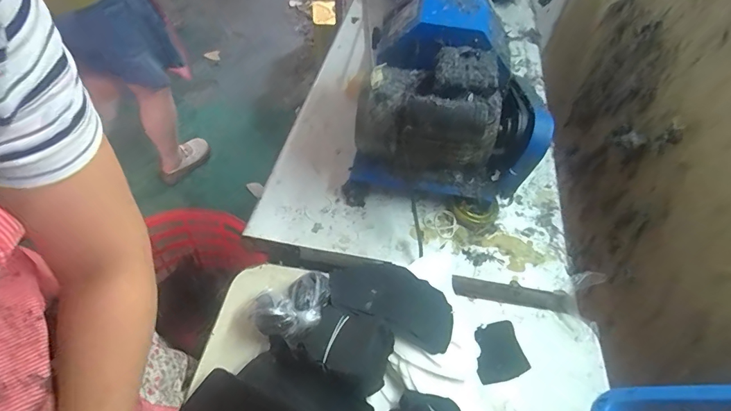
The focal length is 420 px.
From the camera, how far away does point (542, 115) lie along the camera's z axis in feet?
2.004

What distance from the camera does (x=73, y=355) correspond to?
355 mm

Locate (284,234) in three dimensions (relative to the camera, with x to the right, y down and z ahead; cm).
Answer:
(-13.0, 4.6, 67.2)

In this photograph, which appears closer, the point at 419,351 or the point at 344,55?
the point at 419,351

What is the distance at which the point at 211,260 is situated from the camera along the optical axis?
131.4 centimetres

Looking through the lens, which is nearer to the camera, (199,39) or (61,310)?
(61,310)

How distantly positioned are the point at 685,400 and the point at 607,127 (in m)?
0.696

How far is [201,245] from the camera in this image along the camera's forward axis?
1.296m

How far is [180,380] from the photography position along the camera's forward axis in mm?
547

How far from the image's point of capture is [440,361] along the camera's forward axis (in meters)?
0.526

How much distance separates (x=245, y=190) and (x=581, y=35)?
1301mm

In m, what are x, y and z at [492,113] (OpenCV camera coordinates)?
(0.168, -0.122, 0.554)

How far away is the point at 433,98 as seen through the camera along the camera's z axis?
56.4cm

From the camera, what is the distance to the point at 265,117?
195.1 cm

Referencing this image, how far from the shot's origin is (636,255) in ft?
2.838

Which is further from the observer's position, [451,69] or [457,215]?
[457,215]

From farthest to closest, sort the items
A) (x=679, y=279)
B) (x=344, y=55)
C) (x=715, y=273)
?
(x=344, y=55), (x=679, y=279), (x=715, y=273)

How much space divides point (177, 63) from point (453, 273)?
1083 millimetres

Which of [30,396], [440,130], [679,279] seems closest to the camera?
[30,396]

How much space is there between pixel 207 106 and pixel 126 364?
5.724 feet

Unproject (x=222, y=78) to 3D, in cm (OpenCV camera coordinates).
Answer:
(-70.7, -62.8, 207.5)

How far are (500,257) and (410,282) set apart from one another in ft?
0.529

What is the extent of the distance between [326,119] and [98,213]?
1.796 feet
